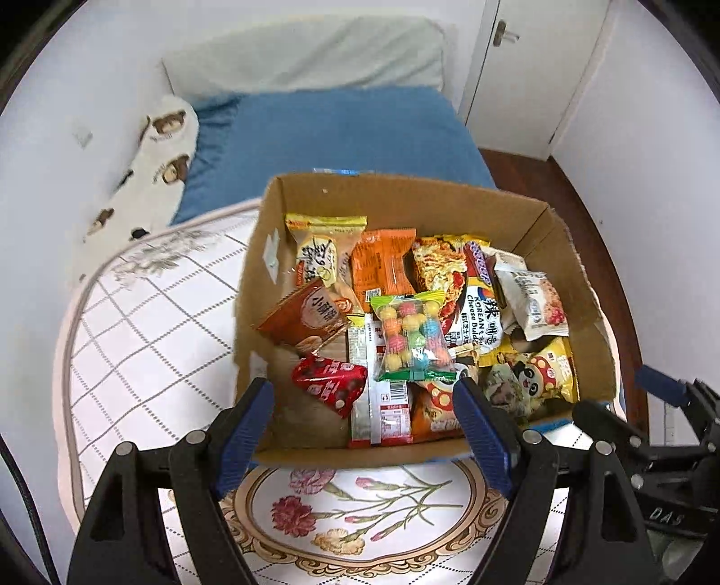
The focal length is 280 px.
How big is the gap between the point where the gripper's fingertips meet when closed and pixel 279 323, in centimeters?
10.5

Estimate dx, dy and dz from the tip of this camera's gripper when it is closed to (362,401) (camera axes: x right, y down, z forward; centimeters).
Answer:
(0.1, 5.3, 11.2)

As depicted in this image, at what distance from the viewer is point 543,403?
236mm

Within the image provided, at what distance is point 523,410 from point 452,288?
151mm

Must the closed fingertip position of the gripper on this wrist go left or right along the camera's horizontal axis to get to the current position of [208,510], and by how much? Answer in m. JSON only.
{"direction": "left", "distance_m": 0.037}

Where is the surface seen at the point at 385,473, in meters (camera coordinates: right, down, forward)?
(0.022, 0.161, 0.228)

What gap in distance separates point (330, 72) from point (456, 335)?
1444mm

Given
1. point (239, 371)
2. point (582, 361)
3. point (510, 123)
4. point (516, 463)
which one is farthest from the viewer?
point (510, 123)

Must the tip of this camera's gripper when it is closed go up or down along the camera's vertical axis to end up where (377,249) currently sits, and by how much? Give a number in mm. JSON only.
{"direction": "up", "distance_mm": 94}

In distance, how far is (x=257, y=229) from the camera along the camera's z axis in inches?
8.36

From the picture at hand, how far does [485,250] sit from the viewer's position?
31.6 centimetres

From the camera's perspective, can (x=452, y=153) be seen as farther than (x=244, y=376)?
Yes

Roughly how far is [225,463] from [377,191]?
10.26 inches

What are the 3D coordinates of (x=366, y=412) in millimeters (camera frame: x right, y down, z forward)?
(5, 98, 239)

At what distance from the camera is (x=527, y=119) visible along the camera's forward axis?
4.397 feet

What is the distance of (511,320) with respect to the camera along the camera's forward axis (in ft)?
0.891

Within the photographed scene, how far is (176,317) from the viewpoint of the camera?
0.844 feet

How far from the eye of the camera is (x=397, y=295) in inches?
10.95

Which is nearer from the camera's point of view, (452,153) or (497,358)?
(497,358)

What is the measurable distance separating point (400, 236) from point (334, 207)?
0.083m

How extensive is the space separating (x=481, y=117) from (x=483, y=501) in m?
1.972

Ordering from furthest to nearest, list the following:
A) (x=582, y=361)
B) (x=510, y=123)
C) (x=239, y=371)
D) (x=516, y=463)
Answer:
(x=510, y=123), (x=582, y=361), (x=239, y=371), (x=516, y=463)

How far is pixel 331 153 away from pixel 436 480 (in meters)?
0.986

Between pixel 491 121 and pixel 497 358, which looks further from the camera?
pixel 491 121

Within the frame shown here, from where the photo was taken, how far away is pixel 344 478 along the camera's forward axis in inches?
8.76

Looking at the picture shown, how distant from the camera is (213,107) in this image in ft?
3.290

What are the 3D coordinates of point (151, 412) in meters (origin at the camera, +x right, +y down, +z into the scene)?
(-0.217, 0.111, 0.208)
